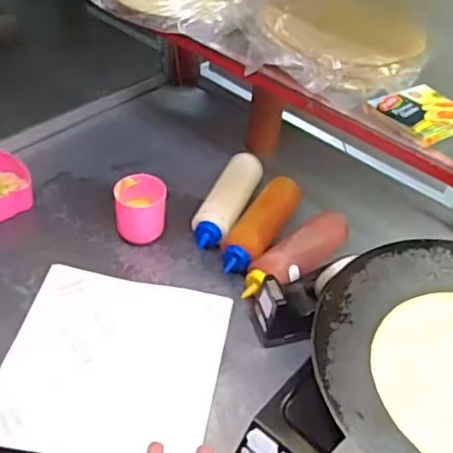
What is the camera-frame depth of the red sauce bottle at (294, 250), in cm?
83.6
